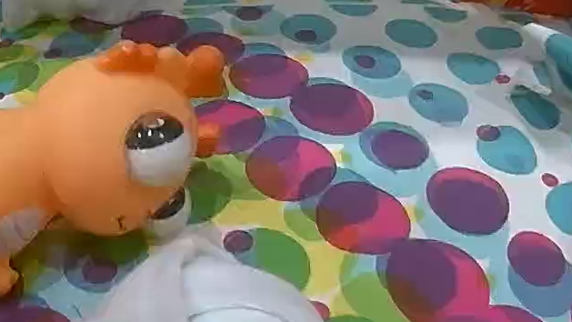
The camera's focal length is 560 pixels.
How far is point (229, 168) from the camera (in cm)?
17.4
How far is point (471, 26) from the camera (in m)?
0.230
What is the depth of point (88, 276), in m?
0.151
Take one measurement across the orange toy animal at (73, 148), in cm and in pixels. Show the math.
Actual span ≈ 4.2 cm
Edges: (47, 81), (108, 237)
Span in the image = √((108 − 47)² + (237 − 81)²) = 168 px
